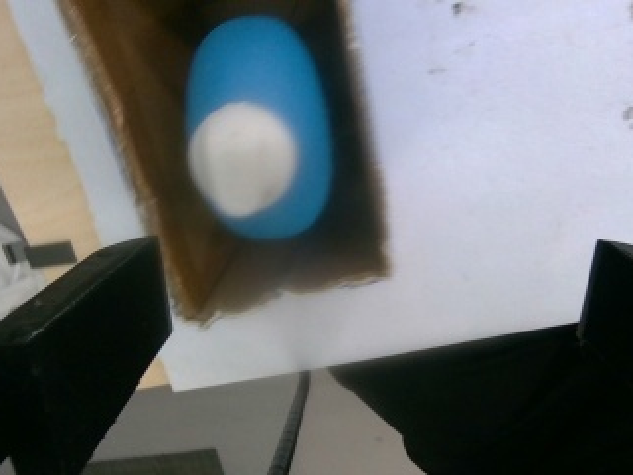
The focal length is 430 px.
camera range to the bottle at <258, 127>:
13 cm
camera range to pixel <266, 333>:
38 cm
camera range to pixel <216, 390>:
122 cm
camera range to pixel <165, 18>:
23 cm
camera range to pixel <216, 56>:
15 cm
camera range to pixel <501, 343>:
49 cm
